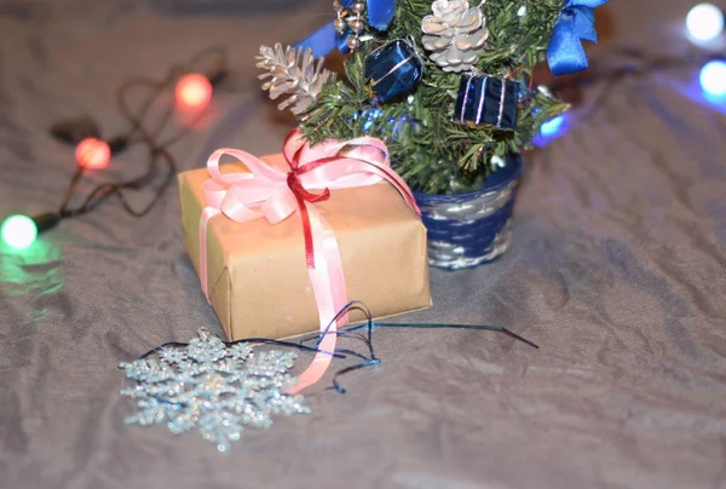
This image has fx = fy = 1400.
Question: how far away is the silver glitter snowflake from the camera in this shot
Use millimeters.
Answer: 822

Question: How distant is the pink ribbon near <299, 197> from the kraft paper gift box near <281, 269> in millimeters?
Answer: 53

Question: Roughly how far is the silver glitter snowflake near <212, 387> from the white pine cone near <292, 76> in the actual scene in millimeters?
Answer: 195

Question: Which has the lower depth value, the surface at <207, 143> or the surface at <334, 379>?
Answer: surface at <334, 379>

